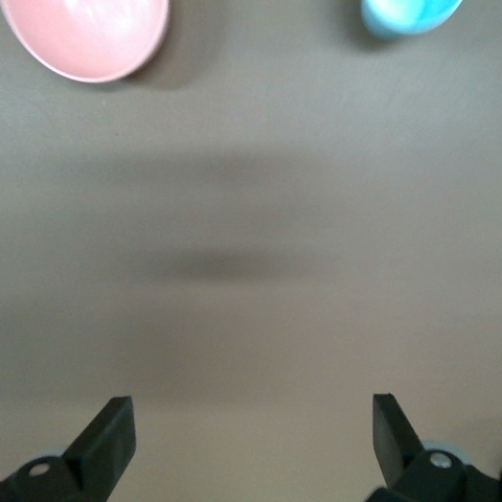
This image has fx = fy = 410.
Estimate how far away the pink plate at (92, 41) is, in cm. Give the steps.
True span: about 12.0 cm
Opposite edges: (20, 41), (161, 41)
Span in the image = 161 - 20 = 141 px
Depth = focal length * true span / span in the image = 410 * 12.0 / 141 = 34.9 cm
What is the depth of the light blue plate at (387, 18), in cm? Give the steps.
True span: about 6.9 cm
Opposite edges: (363, 19), (447, 19)
Span in the image = 447 - 363 = 84 px
Depth = focal length * true span / span in the image = 410 * 6.9 / 84 = 33.7 cm
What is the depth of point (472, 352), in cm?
44.8
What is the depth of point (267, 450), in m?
0.504
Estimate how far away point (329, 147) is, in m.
0.392
